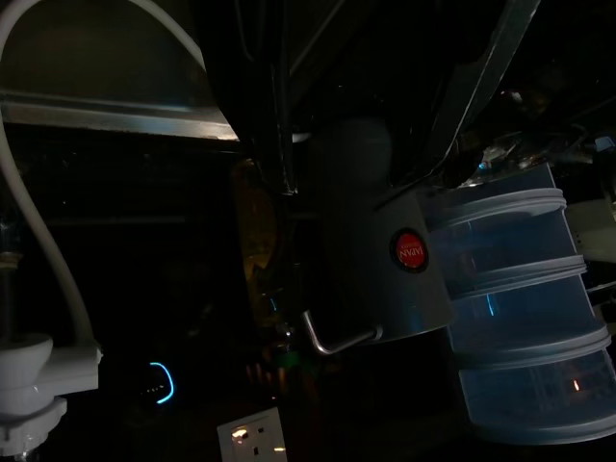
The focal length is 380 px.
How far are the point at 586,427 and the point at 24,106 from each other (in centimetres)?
72.2

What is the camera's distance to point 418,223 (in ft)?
1.380

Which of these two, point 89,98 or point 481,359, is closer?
point 89,98

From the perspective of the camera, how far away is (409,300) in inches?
15.44

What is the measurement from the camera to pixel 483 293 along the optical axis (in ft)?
1.734

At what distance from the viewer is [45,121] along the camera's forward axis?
1.223 ft

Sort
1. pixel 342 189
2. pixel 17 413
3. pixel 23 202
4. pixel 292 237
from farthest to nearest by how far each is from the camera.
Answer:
pixel 292 237
pixel 342 189
pixel 23 202
pixel 17 413

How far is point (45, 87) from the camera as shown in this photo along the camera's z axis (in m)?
0.367

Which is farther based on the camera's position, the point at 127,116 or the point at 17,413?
the point at 127,116

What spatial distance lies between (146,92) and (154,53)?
40 mm

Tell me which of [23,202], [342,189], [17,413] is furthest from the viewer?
[342,189]

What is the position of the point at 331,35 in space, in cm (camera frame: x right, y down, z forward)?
(2.1, -17.6, 33.1)

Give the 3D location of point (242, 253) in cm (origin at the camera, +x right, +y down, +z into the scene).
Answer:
(-8.1, 2.1, 47.5)

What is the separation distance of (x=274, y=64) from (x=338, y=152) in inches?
14.37

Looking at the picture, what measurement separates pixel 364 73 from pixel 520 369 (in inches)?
17.43

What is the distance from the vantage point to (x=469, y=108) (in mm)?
73

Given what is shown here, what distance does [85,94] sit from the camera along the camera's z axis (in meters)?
0.383

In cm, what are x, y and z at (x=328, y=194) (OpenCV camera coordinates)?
(2.4, -4.7, 42.7)

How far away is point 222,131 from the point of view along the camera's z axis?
0.451 metres

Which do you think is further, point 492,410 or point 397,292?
point 492,410

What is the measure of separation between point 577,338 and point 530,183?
0.222 meters

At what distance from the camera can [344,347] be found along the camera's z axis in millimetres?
321

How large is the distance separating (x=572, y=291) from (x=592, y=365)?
103 mm
